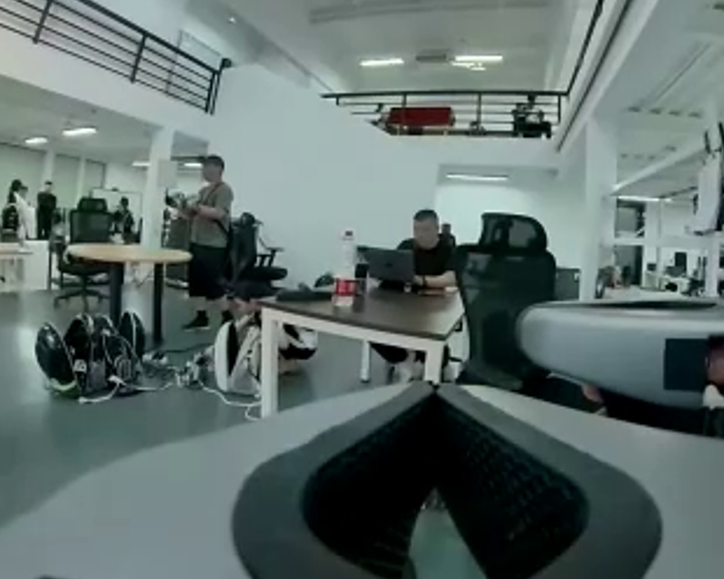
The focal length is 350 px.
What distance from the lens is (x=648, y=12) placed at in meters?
1.119

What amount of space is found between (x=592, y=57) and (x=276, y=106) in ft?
14.934

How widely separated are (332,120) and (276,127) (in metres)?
0.983

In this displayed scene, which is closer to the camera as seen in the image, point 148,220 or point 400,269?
point 400,269

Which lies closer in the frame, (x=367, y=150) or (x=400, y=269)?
(x=400, y=269)

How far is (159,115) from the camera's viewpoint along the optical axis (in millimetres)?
4835

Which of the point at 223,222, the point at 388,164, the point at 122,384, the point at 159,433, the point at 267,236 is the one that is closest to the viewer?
the point at 159,433

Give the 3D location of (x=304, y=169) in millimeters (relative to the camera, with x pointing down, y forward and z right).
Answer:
(-1709, 4957, -868)

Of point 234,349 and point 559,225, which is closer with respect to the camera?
point 234,349

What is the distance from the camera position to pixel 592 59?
213.7 centimetres

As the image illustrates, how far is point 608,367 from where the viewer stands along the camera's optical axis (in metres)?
0.105

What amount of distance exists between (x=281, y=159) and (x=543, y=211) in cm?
454.6

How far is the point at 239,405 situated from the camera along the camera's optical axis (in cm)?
214.8

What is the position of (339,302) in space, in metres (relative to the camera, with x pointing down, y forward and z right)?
(0.057, 1.573, -0.097)

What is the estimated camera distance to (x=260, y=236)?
531.1 centimetres

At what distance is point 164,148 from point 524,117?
6111 millimetres

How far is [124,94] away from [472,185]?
583.2 centimetres

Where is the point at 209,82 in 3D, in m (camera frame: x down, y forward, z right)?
(-3.566, 5.604, -2.922)

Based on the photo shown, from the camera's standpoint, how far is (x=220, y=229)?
3.221 m

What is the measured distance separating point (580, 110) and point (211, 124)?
19.199 feet

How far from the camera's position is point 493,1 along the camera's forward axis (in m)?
4.945

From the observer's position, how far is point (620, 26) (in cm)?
155.0

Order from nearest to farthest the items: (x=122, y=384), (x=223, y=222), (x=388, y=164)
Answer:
(x=122, y=384)
(x=223, y=222)
(x=388, y=164)
